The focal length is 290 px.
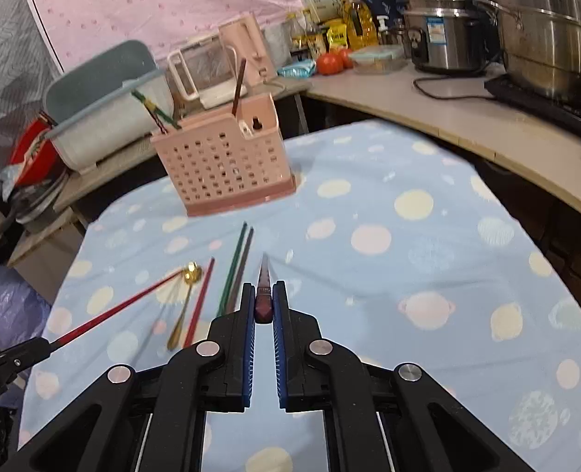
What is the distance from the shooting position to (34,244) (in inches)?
25.44

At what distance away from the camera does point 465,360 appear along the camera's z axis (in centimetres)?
19.1

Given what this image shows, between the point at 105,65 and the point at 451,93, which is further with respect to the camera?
the point at 105,65

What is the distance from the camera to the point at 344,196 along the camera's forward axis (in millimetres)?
395

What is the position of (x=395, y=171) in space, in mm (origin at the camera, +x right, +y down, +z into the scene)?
(160, -95, 408)

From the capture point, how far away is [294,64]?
940 mm

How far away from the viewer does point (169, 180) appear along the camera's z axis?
60.3cm

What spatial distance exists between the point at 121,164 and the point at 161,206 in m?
0.250

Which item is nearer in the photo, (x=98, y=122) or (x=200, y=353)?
(x=200, y=353)

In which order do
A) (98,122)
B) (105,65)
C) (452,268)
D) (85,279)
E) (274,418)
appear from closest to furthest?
(274,418) < (452,268) < (85,279) < (98,122) < (105,65)

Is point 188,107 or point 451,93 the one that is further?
point 188,107

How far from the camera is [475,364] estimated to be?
18.5cm

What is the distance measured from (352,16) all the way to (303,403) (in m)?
1.088

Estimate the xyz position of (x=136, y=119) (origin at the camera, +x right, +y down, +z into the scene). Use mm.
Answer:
(-429, -326, 679)

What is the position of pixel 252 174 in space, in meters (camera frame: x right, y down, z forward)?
(-0.056, -0.091, 0.417)

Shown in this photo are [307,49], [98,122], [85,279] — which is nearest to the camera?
[85,279]

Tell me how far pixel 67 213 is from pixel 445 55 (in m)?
1.217

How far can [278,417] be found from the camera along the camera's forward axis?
0.198m

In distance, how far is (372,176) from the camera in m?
0.414

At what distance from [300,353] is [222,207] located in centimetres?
39.3

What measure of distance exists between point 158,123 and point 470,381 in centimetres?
52.1

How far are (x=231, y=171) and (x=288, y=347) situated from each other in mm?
360

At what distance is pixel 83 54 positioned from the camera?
656 mm
